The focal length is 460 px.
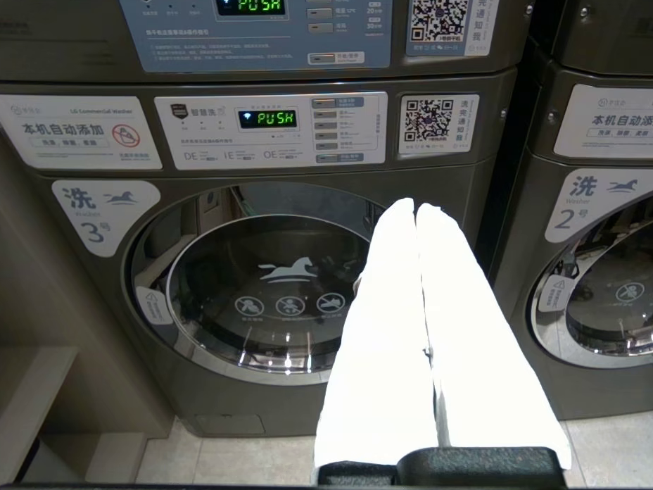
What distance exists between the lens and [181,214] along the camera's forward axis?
2.315ft

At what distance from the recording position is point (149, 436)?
1.26m

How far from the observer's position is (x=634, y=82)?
1.785ft

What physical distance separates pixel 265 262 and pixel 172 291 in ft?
0.57

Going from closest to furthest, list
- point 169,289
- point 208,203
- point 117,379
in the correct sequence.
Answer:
1. point 208,203
2. point 169,289
3. point 117,379

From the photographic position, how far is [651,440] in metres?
1.16

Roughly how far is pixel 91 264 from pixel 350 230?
0.42m

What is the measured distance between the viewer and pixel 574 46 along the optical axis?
53.9cm

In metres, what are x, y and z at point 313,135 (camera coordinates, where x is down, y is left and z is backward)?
(-0.140, 0.015, -0.602)

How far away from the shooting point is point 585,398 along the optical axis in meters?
1.12

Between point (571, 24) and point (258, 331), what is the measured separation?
0.72 metres

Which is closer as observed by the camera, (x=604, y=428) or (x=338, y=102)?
(x=338, y=102)

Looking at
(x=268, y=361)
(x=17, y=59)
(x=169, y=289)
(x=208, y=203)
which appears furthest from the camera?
(x=268, y=361)

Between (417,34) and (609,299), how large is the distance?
66.9cm

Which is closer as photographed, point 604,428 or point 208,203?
point 208,203

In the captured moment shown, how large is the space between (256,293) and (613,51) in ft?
2.14

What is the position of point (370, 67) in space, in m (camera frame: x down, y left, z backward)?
(-0.206, -0.052, -0.540)

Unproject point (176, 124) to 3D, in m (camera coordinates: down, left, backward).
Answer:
(-0.147, 0.180, -0.592)

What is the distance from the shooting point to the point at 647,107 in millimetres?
565

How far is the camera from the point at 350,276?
81.4 cm

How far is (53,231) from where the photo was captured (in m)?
0.78

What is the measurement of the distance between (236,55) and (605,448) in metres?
1.29

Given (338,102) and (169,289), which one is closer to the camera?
(338,102)
